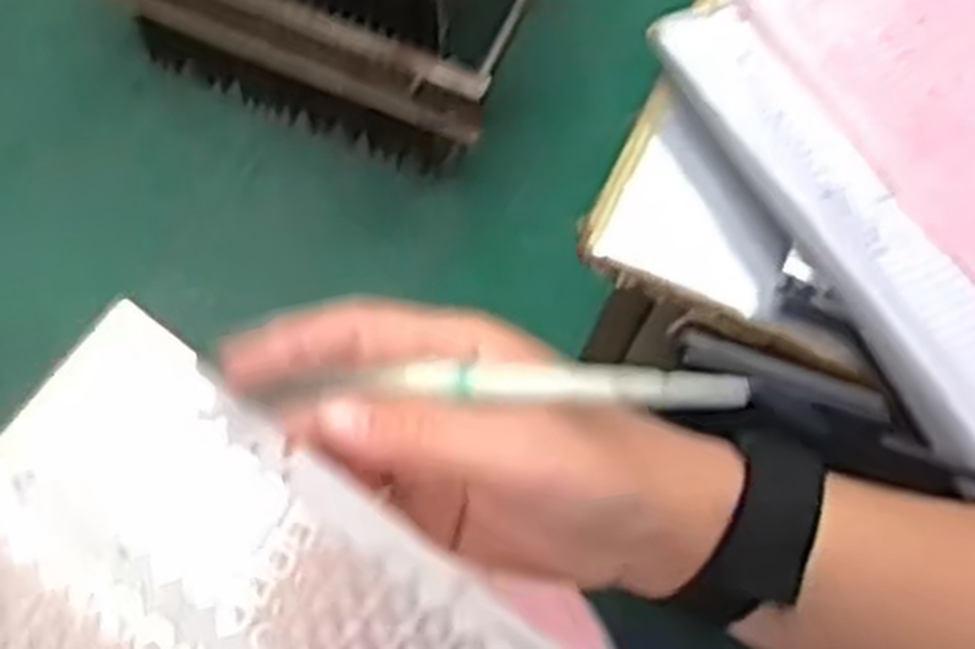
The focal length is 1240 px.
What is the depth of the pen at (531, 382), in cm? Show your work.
Edges: (249, 391), (753, 394)
True size parallel to the image plane ≈ 14.1 cm
Size in the image = √((753 - 249)² + (394 - 391)²) = 504 px
Depth = focal length · true size / size in the image = 1240 · 14.1 / 504 = 34.7 cm
